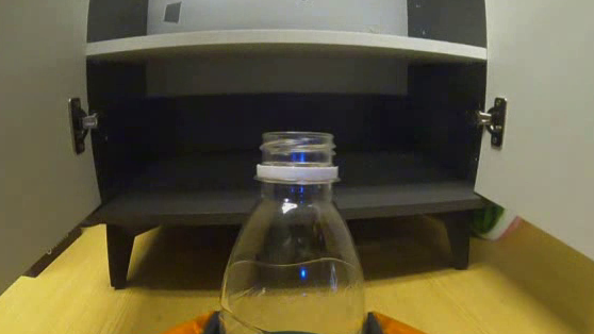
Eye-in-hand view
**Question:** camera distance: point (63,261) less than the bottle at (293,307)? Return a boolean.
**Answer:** false

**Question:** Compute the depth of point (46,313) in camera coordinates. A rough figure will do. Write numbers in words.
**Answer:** two hundred ninety-six millimetres

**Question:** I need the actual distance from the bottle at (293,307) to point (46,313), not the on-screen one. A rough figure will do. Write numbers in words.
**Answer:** three hundred ninety-four millimetres

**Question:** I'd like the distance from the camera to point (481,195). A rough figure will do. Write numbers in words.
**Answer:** three hundred eighty millimetres

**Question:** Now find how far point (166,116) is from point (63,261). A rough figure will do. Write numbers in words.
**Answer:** three hundred twenty-six millimetres

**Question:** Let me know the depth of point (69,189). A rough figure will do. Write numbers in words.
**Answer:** two hundred sixty-nine millimetres

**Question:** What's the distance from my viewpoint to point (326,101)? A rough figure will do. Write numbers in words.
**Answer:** five hundred ninety-three millimetres

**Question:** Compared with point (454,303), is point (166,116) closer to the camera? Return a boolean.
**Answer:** false

